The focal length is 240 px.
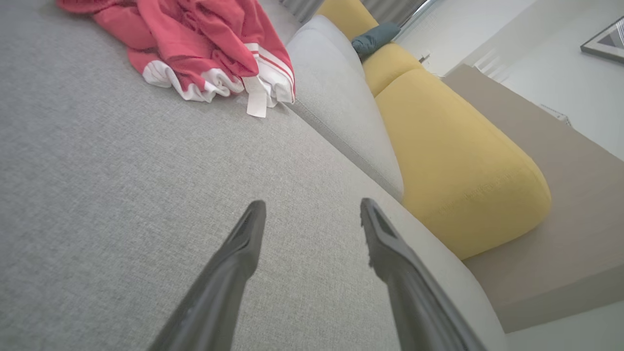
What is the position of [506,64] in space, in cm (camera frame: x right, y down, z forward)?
(134.4, -84.2, 158.8)

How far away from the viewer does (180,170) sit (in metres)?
0.194

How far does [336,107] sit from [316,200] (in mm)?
459

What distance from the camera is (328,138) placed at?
644 mm

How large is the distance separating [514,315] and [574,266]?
0.745 feet

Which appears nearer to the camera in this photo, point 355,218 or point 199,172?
point 199,172

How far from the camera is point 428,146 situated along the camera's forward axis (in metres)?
0.909

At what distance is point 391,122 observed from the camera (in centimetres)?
122.1

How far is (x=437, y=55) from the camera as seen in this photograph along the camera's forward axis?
1929 millimetres

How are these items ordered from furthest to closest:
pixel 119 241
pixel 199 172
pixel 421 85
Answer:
1. pixel 421 85
2. pixel 199 172
3. pixel 119 241

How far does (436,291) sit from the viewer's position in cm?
6.3

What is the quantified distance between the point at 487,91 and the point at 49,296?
1.720 meters

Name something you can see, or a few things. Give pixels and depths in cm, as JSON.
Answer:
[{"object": "loose white tag", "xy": [256, 100], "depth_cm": 31.4}]

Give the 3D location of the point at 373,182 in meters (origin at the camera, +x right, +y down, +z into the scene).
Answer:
(0.133, -0.008, 0.517)

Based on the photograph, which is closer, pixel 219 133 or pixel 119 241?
pixel 119 241

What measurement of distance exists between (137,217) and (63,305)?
6.0 cm

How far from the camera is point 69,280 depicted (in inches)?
4.72

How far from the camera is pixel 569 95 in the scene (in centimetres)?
115.1
